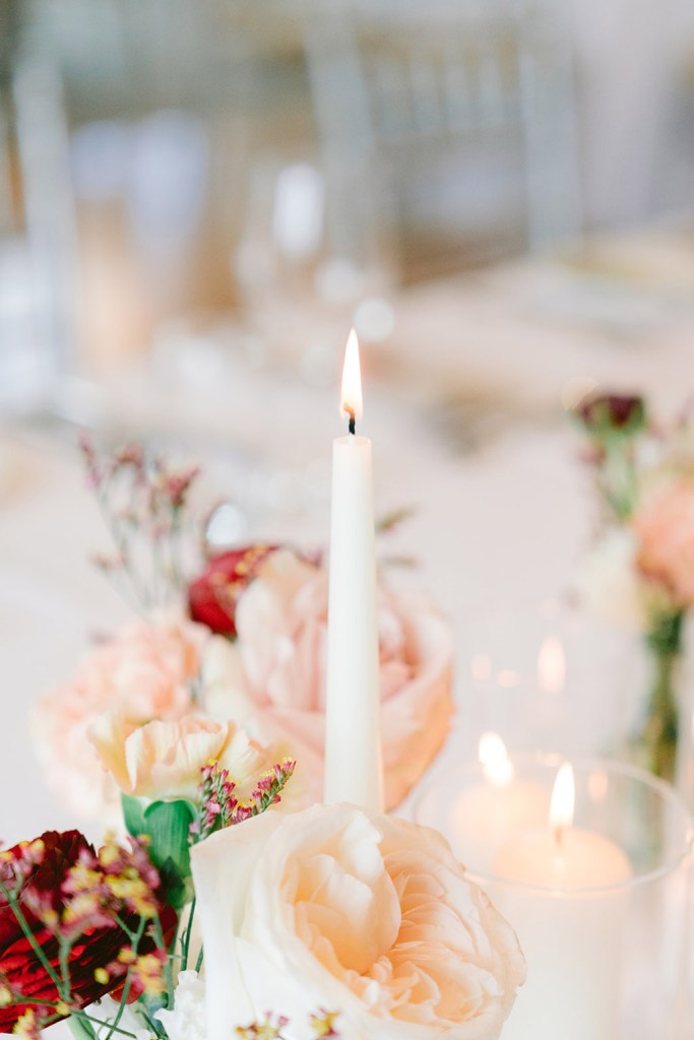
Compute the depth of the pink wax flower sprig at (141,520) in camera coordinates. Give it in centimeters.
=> Approximately 83.0 centimeters.
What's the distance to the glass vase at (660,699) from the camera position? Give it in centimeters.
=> Approximately 85.1 centimeters.
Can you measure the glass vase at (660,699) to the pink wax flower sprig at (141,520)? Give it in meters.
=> Approximately 0.255 meters.
